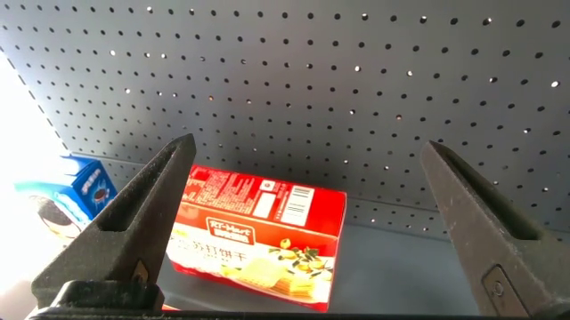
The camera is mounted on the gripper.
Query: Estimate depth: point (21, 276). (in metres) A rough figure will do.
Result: 0.40 m.
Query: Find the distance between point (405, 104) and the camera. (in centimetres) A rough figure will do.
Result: 31 cm.
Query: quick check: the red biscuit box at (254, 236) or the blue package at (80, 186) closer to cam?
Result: The red biscuit box.
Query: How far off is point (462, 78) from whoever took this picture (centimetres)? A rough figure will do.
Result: 28 cm.
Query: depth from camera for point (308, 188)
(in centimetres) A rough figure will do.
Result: 30 cm.
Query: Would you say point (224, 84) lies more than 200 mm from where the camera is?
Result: Yes.
